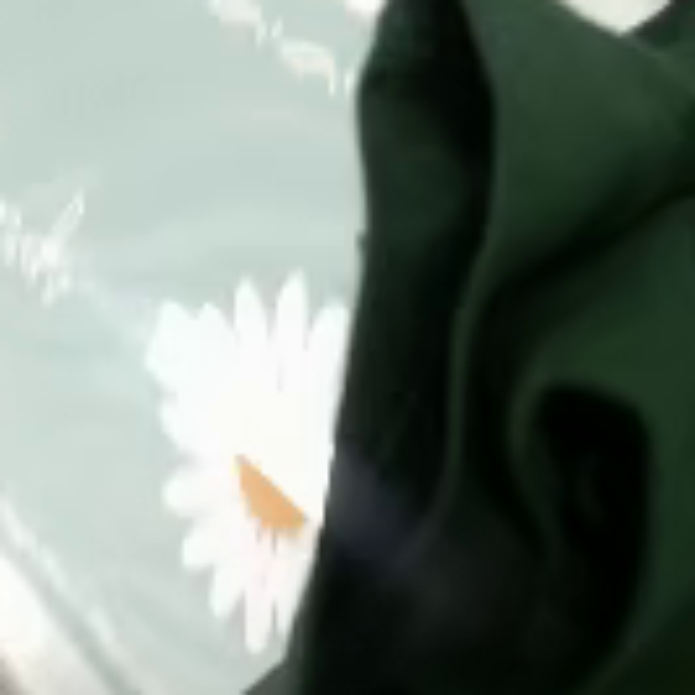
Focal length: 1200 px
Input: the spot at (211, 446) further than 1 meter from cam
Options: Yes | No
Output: No
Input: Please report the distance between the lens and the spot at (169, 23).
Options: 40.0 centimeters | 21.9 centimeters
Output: 40.0 centimeters
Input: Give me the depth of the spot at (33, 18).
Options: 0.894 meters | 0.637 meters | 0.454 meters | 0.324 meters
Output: 0.454 meters
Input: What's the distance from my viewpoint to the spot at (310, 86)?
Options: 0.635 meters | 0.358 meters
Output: 0.358 meters
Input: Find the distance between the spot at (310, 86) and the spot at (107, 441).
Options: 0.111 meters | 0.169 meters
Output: 0.169 meters
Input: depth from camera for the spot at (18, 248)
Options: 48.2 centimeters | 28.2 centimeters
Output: 48.2 centimeters
